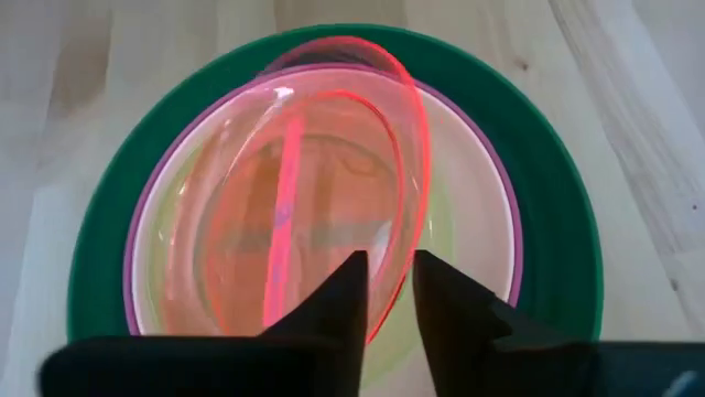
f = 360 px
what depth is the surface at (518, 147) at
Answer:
16.4 centimeters from the camera.
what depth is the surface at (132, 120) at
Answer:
25.7 centimeters from the camera.
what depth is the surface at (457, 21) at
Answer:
22.0 centimeters from the camera.
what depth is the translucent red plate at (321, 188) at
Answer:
19.1 centimeters from the camera.
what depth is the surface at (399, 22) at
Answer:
23.6 centimeters from the camera.
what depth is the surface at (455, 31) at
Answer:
21.9 centimeters from the camera.
